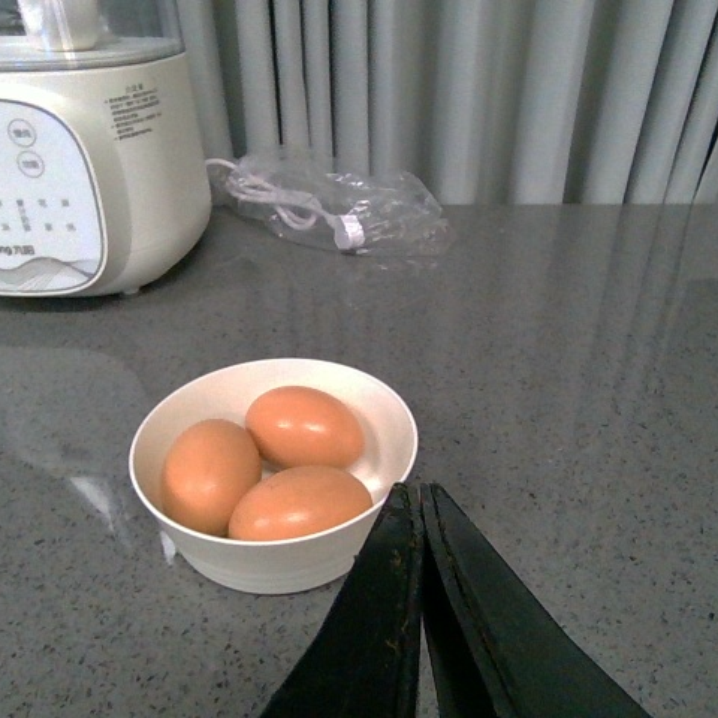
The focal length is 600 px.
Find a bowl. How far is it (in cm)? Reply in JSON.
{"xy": [308, 561], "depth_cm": 21.6}
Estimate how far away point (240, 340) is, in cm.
41.6
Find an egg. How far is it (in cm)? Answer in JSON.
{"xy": [304, 500], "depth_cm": 22.3}
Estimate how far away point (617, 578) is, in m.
0.244
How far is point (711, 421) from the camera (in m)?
0.332
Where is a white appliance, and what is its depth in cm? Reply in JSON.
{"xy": [39, 156], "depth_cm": 37.7}
